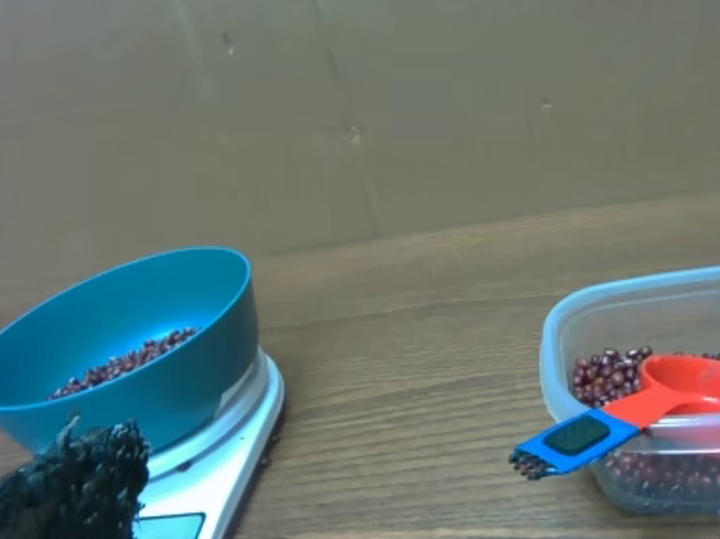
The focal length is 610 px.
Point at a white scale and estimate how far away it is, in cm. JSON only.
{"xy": [202, 472], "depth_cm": 34.7}
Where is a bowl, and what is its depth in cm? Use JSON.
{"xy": [181, 288], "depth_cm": 44.7}
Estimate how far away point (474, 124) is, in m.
0.59
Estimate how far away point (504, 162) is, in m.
0.61
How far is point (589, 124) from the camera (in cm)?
58.1
